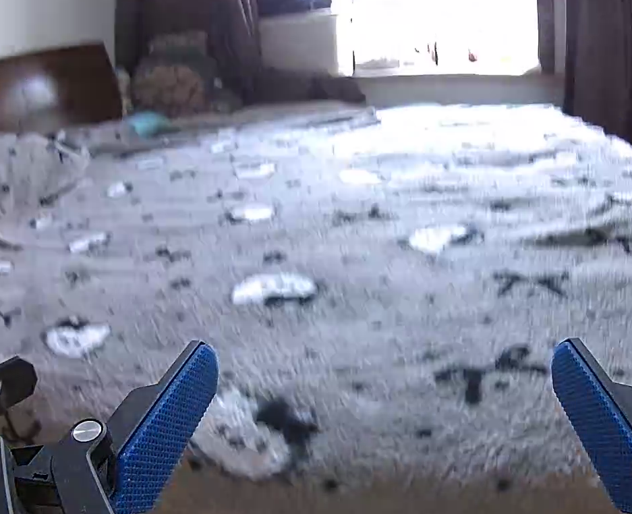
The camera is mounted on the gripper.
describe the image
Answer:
A gripper with blue pads is held low over a bed with a light patterned blanket, with a bright window and dark curtains at the back of the room.
Which of the blanket at (382, 245) and the point at (301, 42) is at the front, depth-wise?
Answer:
the blanket
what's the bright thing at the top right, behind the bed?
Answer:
a window
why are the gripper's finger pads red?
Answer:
They aren't red, the gripper's finger pads are blue.
Could you figure out which of point (438, 15) and point (49, 314) is farther away?
Answer:
point (438, 15)
